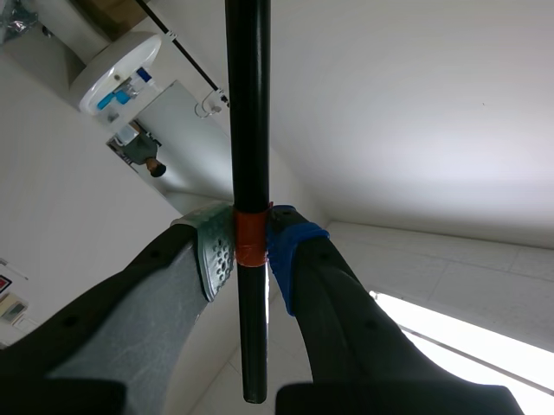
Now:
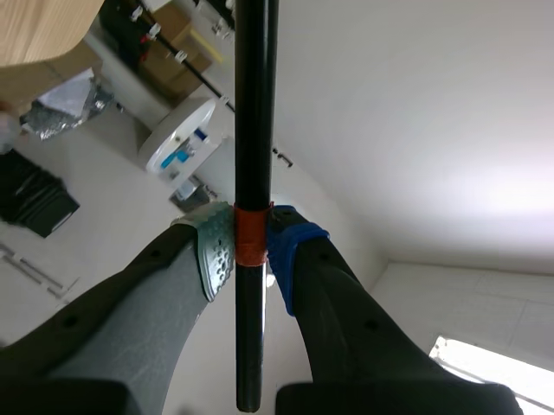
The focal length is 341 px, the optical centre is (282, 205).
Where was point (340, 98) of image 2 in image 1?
[296, 50]
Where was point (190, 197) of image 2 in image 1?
[130, 143]
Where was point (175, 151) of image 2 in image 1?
[114, 91]
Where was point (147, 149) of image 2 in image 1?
[81, 85]
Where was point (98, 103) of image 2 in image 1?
[17, 23]
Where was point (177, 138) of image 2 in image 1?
[117, 76]
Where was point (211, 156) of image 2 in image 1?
[155, 100]
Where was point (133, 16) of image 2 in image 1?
out of view
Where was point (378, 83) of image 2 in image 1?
[336, 37]
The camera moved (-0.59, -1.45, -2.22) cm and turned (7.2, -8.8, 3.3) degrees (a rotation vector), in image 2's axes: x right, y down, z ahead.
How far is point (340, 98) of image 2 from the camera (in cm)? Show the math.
In image 1: (296, 50)
Lens distortion: small
Corrected for the turn = (296, 50) rotated by (-7.2, 8.8, -3.3) degrees = (340, 95)
Parallax in y = 95 - 98 = -3 px, too small to triangulate
Depth: about 170.0 cm
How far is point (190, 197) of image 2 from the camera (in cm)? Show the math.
In image 1: (130, 143)
Lens distortion: small
Corrected for the turn = (130, 143) rotated by (-7.2, 8.8, -3.3) degrees = (189, 195)
Parallax in y = 195 - 197 = -2 px, too small to triangulate
Depth: about 224.1 cm
